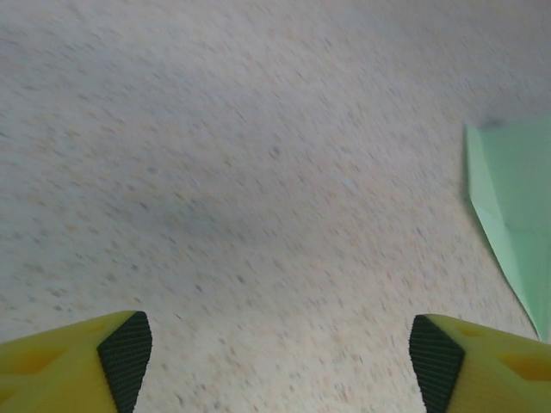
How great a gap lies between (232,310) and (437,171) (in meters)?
0.226

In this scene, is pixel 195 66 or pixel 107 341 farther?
pixel 195 66

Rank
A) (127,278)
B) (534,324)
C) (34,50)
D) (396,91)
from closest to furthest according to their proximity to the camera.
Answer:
(127,278)
(34,50)
(534,324)
(396,91)

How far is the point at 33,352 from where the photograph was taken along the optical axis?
69mm

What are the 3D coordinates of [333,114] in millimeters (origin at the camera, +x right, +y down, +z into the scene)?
(52, -82, 298)

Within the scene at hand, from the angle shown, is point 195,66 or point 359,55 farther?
point 359,55

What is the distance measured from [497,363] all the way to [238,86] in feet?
0.863

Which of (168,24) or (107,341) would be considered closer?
(107,341)

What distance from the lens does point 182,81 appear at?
266mm

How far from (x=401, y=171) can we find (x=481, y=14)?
300 millimetres

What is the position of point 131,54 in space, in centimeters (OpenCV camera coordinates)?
(-11.3, -11.9, 26.1)

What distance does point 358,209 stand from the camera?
0.270m

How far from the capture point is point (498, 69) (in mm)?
398

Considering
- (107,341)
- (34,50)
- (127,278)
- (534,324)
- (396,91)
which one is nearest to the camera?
(107,341)

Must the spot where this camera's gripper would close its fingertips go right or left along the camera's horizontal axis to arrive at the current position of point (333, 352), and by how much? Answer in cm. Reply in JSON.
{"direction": "right", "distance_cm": 3.8}

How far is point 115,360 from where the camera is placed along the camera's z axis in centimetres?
7.9

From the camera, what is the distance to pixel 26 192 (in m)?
0.205

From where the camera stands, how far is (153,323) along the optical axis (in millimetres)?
200

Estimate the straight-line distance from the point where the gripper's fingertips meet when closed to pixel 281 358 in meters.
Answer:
0.136

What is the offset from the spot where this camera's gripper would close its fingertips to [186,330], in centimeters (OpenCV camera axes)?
(-5.5, 4.2, 11.0)

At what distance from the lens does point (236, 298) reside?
21.8cm

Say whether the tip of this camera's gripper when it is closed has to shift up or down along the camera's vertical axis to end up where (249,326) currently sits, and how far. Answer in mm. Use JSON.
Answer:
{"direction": "down", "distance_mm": 43}

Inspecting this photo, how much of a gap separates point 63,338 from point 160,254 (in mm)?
146

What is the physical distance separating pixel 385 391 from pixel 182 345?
13.9cm

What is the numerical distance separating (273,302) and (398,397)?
107mm

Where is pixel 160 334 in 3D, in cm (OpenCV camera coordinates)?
(-6.8, 7.6, 19.9)

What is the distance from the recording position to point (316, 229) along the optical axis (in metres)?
0.253
